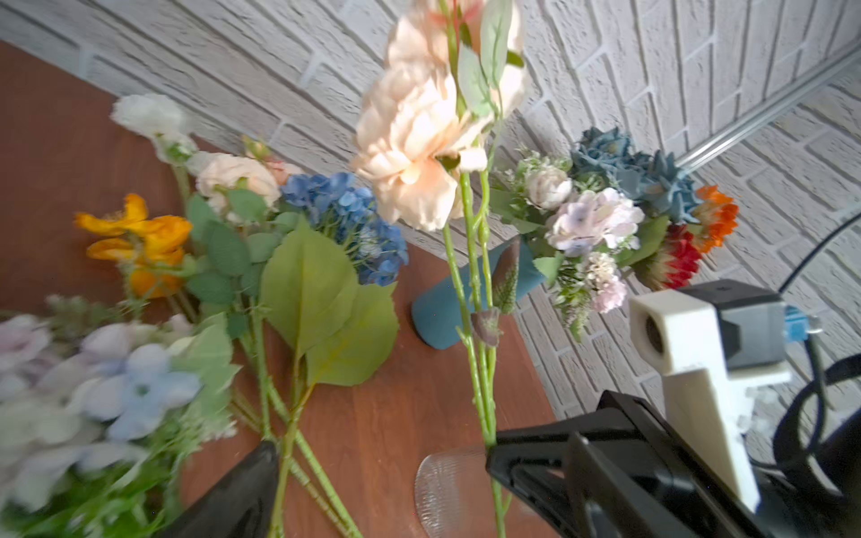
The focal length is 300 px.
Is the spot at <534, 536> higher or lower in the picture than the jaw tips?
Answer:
lower
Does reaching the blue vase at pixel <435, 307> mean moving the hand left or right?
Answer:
right
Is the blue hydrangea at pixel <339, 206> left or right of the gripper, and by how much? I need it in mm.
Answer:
left 97
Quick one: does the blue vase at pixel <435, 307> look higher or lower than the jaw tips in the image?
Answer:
higher
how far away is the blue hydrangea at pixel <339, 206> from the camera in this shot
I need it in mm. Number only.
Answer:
366
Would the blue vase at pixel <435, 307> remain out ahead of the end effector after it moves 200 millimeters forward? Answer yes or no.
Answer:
yes
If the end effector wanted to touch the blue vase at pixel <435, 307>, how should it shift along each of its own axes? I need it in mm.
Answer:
right 24; down 163; forward 350
